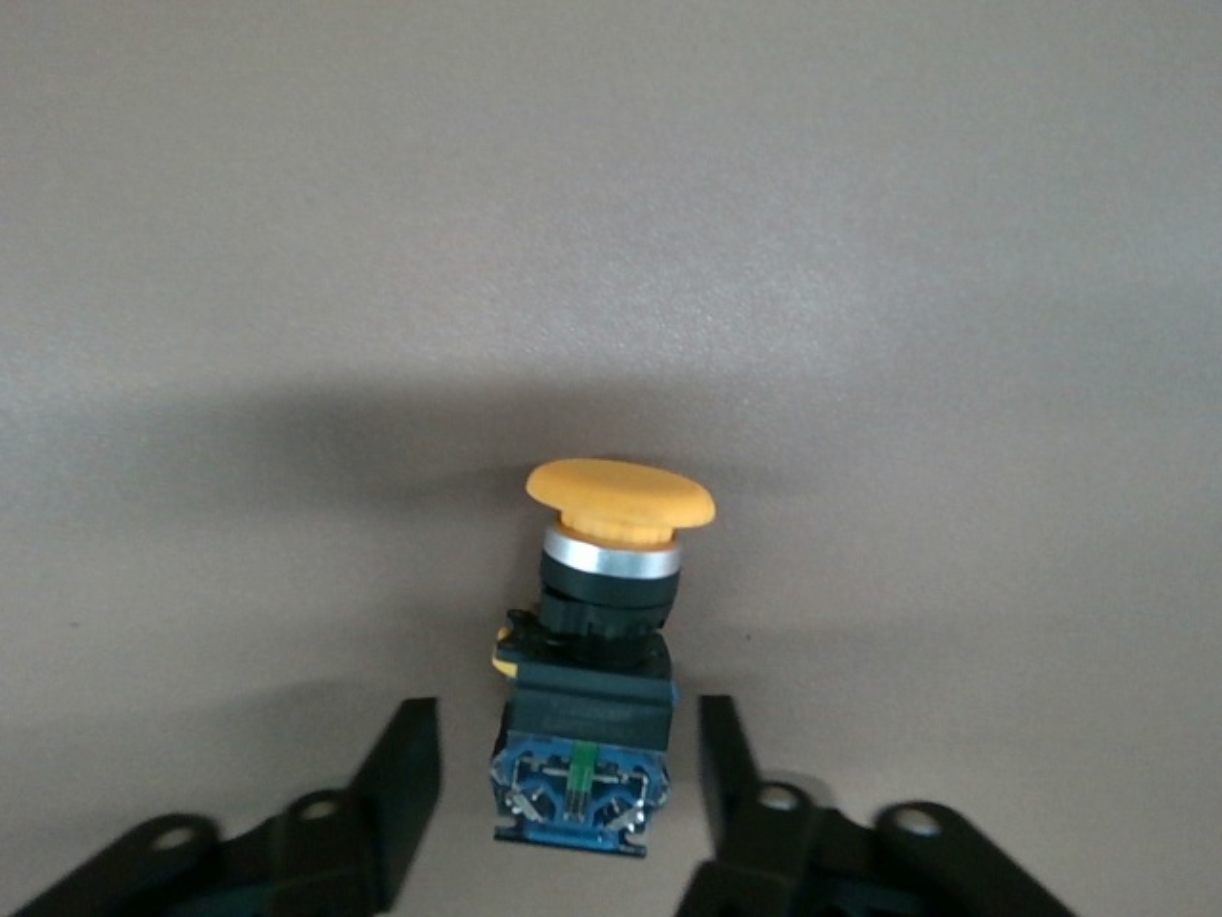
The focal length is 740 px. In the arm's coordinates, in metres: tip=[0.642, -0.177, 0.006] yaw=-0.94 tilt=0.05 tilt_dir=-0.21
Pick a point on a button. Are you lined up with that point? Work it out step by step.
Button: at (594, 660)
Going straight down, the gripper lands at: (566, 730)
Error right in the picture ≈ 0.007 m
Error up in the picture ≈ 0.017 m
Picture right, in the arm's axes = (cos(yaw), sin(yaw)) = (cos(-0.94), sin(-0.94)) = (0.590, -0.808)
Picture up, in the arm's axes = (-sin(yaw), cos(yaw)) = (0.808, 0.590)
Move = error right × picture right + error up × picture up = 0.007 × (0.590, -0.808) + 0.017 × (0.808, 0.590) = (0.018, 0.004) m
New position = tip + move = (0.642, -0.177) + (0.018, 0.004) = (0.660, -0.173) m
Distance to move = √(0.018² + 0.004²) = 0.018 m
Lined up (within 0.02 m)? 0.018 < 0.02, so yes
